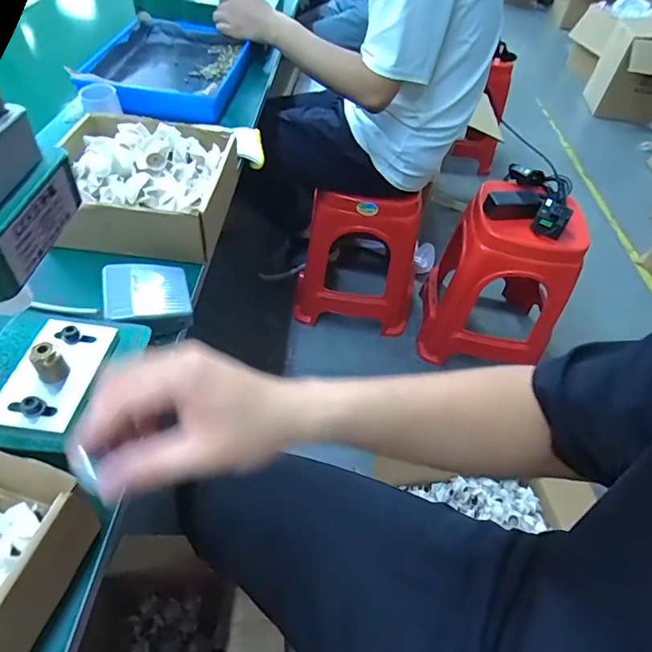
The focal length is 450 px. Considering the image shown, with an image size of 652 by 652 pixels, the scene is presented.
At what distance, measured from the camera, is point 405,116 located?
96.0 cm

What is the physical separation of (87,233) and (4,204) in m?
0.293

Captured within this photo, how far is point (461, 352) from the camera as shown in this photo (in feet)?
4.338

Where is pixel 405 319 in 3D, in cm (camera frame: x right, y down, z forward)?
(24.9, -2.1, 139.3)

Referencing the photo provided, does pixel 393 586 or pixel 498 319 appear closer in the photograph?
pixel 393 586

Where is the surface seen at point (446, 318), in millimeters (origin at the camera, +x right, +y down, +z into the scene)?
(344, -22, 1281)

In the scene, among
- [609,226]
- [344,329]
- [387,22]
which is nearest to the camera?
[387,22]

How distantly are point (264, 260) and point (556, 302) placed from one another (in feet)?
2.805

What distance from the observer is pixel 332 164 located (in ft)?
3.440

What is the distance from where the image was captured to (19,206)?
8.89 inches

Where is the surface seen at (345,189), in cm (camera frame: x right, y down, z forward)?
(4.9, -33.8, 111.1)

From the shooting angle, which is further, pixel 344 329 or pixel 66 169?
pixel 344 329

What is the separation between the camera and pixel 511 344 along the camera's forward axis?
1245 mm

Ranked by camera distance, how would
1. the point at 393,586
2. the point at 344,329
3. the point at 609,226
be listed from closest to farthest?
the point at 393,586
the point at 344,329
the point at 609,226

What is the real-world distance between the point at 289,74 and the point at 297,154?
383 mm

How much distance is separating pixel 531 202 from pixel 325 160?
515mm

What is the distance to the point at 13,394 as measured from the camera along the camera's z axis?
1.109ft

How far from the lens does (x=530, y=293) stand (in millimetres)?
1498

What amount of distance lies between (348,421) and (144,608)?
0.846 metres

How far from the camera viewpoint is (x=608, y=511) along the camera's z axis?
0.924ft

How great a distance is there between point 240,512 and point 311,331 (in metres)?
0.949

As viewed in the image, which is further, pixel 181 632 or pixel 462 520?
pixel 181 632

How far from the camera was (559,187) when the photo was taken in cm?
114.9
